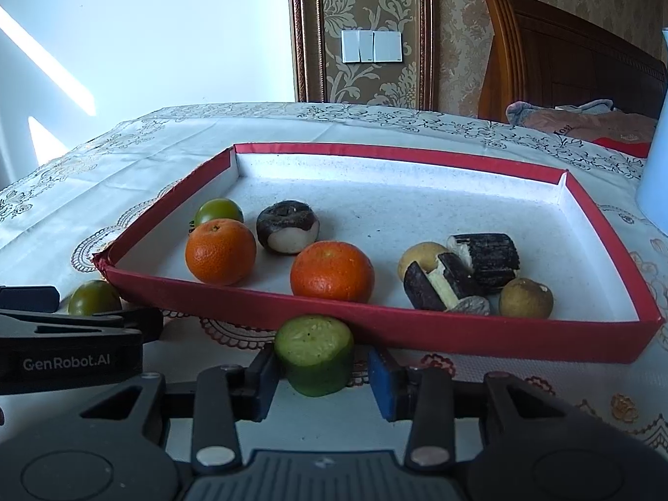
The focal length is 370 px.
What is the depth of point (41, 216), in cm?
32.9
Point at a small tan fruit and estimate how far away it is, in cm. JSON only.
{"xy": [523, 298], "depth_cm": 16.2}
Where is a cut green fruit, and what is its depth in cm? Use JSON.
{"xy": [313, 346], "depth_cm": 14.5}
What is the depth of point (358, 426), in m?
0.14
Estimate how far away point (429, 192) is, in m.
0.30
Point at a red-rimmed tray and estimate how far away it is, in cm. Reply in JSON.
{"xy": [384, 200], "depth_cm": 29.5}
